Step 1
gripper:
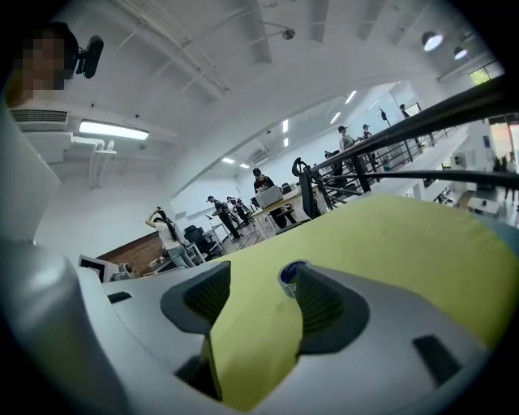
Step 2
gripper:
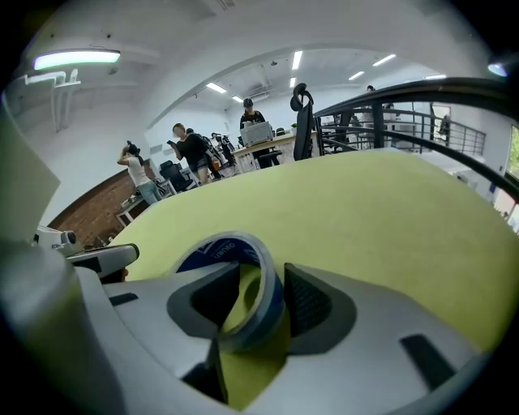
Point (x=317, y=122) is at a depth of 1.5 m.
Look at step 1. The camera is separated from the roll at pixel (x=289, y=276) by 0.3 m.
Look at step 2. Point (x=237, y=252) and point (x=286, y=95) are 6.8 m apart.
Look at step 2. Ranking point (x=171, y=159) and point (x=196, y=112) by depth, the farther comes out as point (x=196, y=112).
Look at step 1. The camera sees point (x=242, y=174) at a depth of 5.6 m.
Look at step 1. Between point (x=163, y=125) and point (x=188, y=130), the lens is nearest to point (x=163, y=125).
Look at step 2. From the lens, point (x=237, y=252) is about 0.1 m away.
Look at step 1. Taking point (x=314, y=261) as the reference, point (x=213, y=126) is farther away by 2.0 m.
